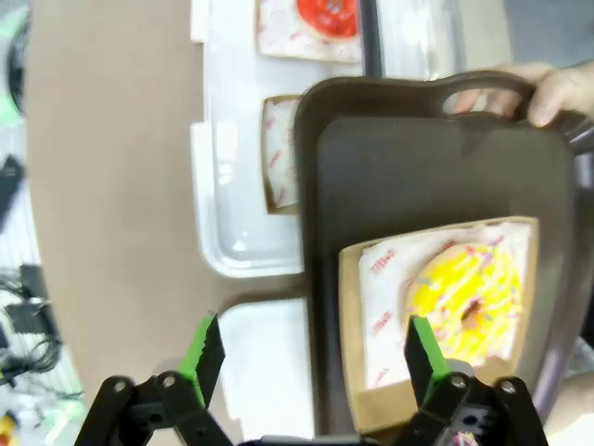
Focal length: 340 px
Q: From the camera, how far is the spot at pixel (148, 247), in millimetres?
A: Around 388 mm.
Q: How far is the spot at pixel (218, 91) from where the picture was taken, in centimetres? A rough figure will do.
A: Depth: 35 cm.
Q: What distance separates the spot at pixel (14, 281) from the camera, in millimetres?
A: 477 mm.
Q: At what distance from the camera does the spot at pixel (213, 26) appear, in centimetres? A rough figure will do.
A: The spot at pixel (213, 26) sits about 33 cm away.
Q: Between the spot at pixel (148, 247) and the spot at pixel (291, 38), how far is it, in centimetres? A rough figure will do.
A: That's roughly 30 cm.
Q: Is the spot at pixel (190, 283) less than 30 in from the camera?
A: yep
